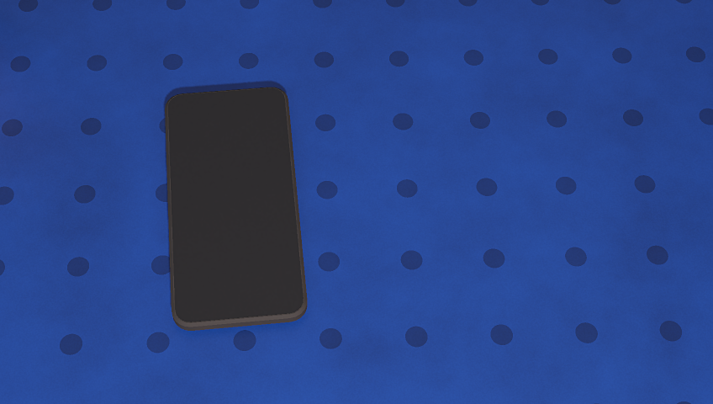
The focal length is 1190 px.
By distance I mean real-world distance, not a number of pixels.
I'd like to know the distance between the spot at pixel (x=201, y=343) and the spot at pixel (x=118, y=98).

around 0.163 m

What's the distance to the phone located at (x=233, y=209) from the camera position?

around 0.644 m

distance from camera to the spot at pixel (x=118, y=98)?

around 0.688 m

